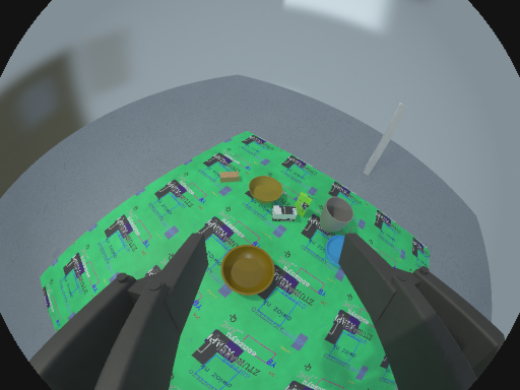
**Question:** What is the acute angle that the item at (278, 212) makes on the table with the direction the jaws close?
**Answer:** About 3 deg.

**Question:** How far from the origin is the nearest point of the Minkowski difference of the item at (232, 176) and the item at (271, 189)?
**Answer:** About 0.045 m.

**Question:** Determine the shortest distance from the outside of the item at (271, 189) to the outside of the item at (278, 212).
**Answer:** About 0.018 m.

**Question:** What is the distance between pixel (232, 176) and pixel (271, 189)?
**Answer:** About 0.129 m.

